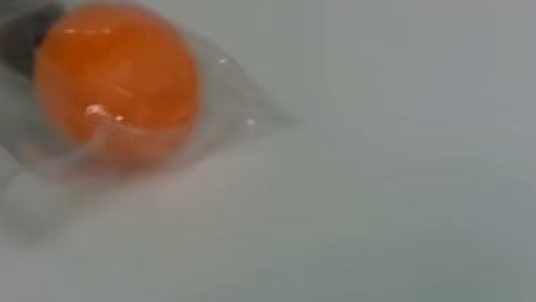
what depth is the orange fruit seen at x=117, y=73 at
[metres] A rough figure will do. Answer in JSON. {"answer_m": 0.48}
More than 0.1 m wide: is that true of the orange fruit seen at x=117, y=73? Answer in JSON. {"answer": false}
